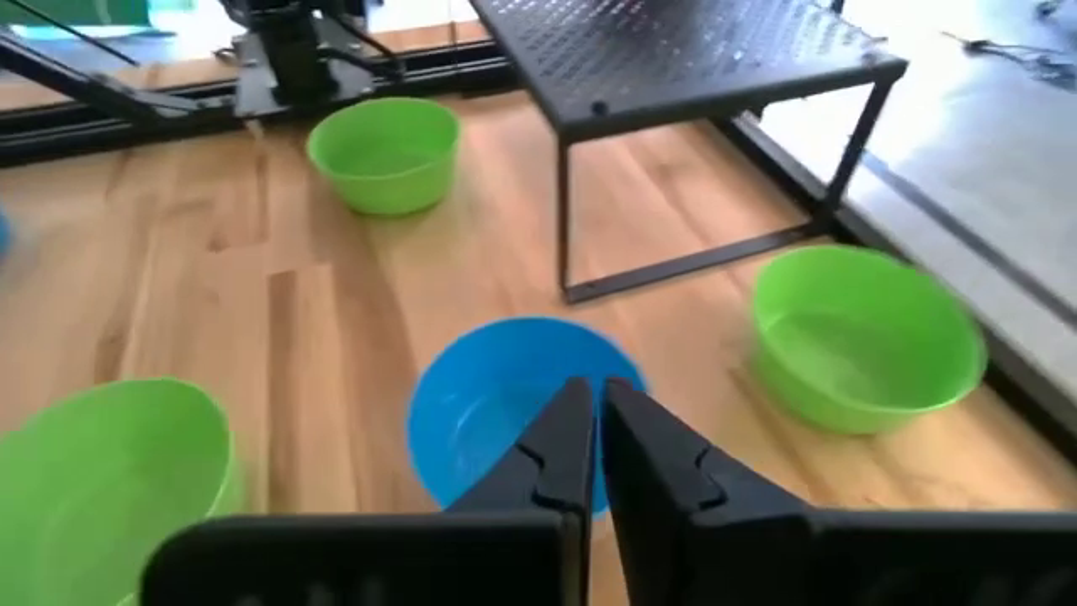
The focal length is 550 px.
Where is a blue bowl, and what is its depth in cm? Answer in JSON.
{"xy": [498, 372], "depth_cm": 31.4}
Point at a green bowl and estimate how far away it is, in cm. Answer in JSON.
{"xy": [869, 352], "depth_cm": 33.8}
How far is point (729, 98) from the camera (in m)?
0.291
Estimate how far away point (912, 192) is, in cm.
193.4
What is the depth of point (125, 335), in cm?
35.9
